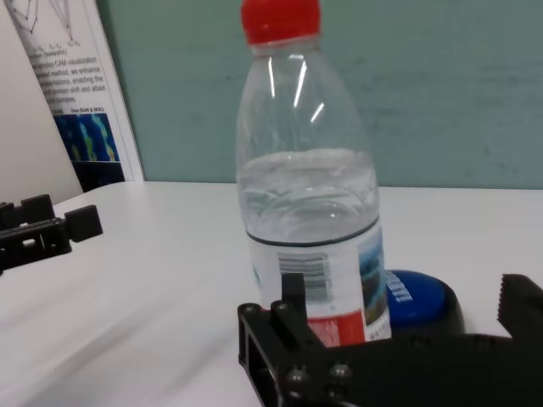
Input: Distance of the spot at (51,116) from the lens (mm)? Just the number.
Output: 884
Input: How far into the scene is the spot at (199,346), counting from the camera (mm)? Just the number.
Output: 389
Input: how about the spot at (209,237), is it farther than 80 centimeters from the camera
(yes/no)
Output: no
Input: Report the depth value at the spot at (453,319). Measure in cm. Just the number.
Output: 33.1
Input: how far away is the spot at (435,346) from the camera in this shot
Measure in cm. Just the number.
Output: 12.3
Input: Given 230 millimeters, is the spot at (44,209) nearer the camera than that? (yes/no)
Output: no
